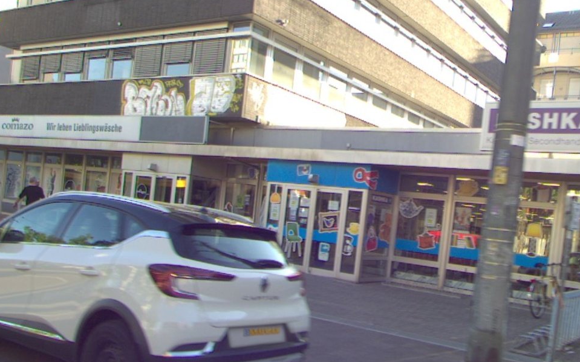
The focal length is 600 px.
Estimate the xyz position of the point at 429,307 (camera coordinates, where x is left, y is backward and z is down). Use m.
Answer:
(-2.81, -11.65, 2.44)

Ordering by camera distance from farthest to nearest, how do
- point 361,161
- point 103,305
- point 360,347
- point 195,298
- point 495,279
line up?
point 361,161
point 360,347
point 495,279
point 103,305
point 195,298

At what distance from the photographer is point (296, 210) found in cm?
1553

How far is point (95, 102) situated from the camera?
2251 centimetres

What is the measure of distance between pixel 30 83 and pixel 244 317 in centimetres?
2639

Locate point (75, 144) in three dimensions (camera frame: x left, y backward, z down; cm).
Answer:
(717, -2161, -115)

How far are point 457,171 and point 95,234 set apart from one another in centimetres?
901

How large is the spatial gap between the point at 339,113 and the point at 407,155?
6.79 m

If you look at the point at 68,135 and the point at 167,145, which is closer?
the point at 167,145

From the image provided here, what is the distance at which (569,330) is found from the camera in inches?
309

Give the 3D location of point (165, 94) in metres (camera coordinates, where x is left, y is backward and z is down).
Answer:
(3.90, -20.17, -2.62)

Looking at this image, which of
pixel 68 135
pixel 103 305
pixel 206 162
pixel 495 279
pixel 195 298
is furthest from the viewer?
pixel 68 135

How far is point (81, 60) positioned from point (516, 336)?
19.9m

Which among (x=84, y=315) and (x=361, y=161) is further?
(x=361, y=161)

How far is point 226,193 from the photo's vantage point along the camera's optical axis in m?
19.1

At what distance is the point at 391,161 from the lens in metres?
13.5

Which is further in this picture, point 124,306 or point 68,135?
point 68,135

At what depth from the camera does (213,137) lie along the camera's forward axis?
64.4 feet

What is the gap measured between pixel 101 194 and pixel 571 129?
17894 millimetres

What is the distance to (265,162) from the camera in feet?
55.3

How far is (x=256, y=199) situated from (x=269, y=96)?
3.07 metres

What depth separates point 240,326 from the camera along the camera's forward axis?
14.7 feet

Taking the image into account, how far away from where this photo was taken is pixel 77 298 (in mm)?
4806
